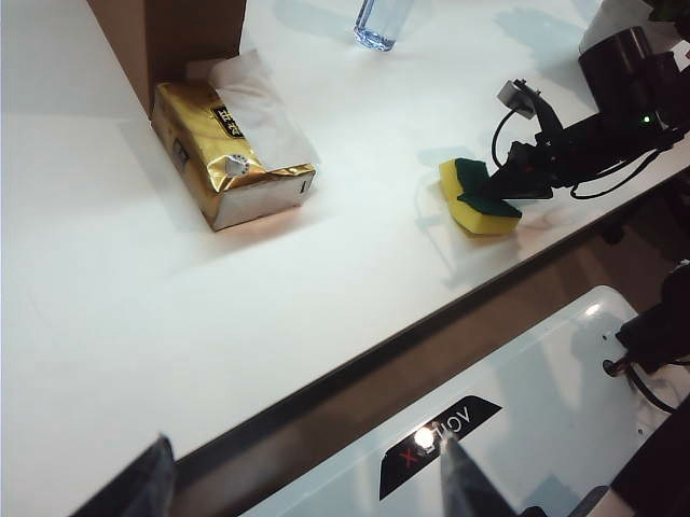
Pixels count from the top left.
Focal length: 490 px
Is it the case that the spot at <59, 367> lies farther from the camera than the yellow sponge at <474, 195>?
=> No.
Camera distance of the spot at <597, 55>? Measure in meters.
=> Depth: 0.464 m.
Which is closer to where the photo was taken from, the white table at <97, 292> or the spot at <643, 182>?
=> The white table at <97, 292> is nearer.
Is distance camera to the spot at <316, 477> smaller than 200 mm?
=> No.
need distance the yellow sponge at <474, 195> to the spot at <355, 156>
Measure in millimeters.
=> That's roughly 145 mm.
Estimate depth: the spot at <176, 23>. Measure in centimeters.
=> Maybe 42.0 cm.
